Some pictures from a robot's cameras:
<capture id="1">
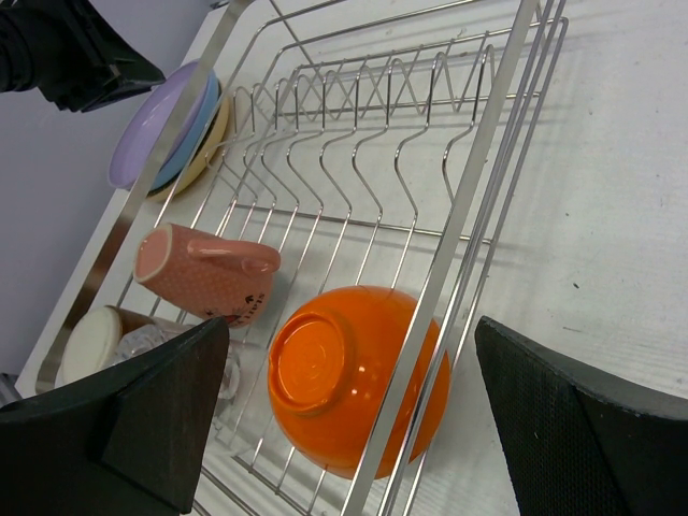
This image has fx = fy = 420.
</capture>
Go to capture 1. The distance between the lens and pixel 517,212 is 0.28 meters.
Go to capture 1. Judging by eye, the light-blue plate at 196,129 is 0.51 meters from the camera.
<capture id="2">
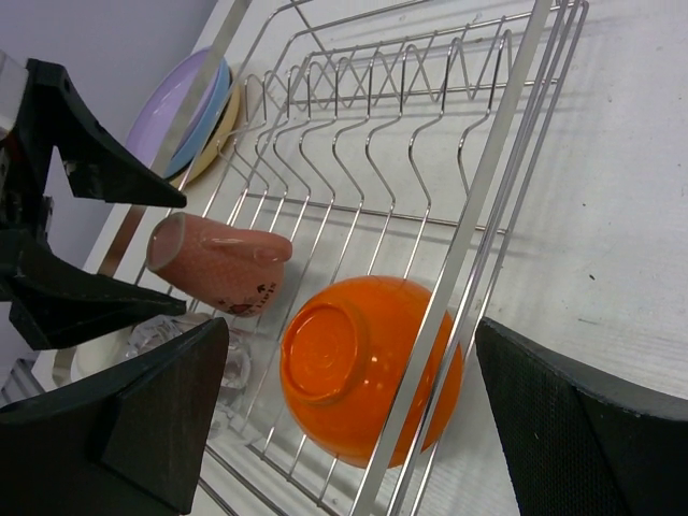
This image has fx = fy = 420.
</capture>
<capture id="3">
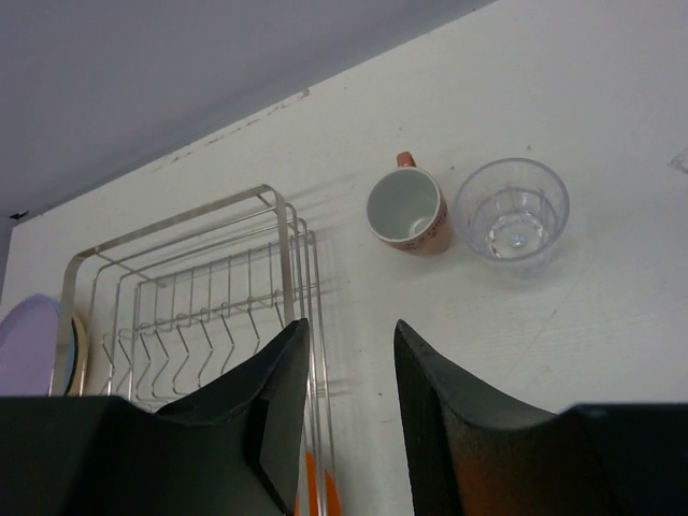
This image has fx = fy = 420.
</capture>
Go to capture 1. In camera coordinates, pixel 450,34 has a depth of 0.38 meters.
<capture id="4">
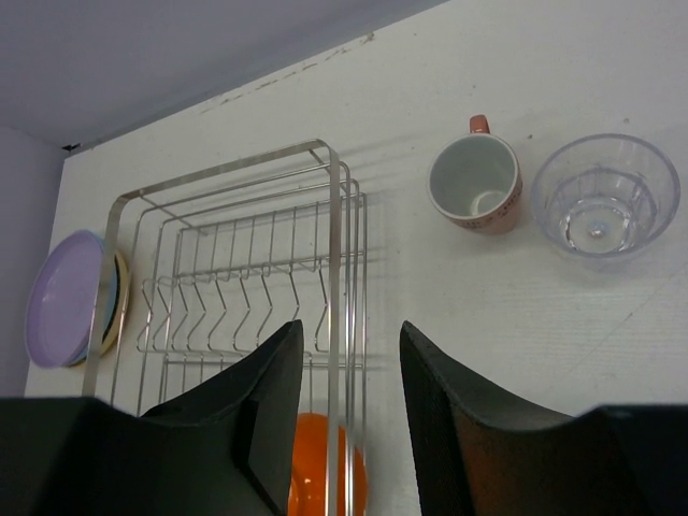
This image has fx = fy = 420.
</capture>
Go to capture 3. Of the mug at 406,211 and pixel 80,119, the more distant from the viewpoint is pixel 80,119.
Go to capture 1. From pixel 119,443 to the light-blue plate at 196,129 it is 0.49 meters.
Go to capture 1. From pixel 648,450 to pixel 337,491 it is 0.25 meters.
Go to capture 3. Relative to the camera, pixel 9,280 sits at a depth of 0.76 meters.
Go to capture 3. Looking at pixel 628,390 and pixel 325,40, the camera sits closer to pixel 628,390.
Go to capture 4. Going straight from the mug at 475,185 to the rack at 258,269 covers 0.27 meters.
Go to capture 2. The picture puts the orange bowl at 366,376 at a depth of 0.21 meters.
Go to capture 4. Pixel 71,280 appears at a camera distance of 0.64 meters.
